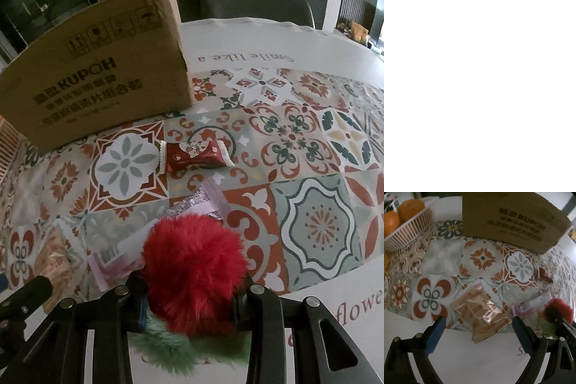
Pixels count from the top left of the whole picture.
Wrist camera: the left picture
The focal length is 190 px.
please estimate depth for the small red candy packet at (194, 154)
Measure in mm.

165 mm

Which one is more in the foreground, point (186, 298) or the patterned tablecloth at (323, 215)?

point (186, 298)

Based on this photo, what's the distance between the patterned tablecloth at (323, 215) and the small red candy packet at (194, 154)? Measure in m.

0.134 m

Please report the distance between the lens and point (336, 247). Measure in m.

0.134 m

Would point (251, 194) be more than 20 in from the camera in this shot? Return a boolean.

false

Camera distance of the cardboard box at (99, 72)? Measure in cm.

13.7 cm

